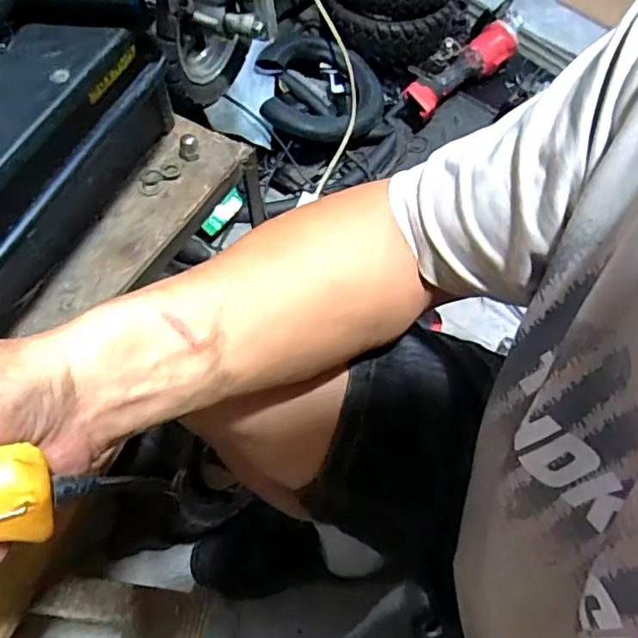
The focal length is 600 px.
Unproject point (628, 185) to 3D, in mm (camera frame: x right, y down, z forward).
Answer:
(143, -62, 276)

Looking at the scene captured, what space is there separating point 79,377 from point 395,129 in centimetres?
97.1

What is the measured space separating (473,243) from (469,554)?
0.214m

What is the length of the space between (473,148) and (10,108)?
0.330m

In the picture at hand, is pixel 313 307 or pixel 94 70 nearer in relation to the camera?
pixel 313 307

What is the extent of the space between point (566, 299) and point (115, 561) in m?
0.695

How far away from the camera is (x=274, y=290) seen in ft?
1.072

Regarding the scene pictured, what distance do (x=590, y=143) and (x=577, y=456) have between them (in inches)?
6.35

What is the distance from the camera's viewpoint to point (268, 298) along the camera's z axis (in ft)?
1.064

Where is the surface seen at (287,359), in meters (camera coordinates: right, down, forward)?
(-0.018, 0.023, 0.335)

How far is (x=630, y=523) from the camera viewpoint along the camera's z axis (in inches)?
10.28

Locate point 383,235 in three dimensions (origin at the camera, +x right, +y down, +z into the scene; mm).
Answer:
(41, -52, 374)

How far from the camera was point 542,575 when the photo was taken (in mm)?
356

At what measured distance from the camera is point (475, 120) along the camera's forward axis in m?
1.167

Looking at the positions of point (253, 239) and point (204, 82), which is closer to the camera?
point (253, 239)

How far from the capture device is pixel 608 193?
28.3 cm

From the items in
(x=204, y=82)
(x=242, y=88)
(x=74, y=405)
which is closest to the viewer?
(x=74, y=405)

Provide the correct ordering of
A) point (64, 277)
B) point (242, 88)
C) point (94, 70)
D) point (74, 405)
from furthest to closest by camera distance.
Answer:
point (242, 88) > point (64, 277) > point (94, 70) > point (74, 405)

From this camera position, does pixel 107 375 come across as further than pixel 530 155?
No

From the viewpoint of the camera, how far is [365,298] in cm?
35.3

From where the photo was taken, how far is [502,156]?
33.2cm

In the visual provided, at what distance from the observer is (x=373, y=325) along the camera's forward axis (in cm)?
36.7

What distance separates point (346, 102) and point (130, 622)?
968 millimetres
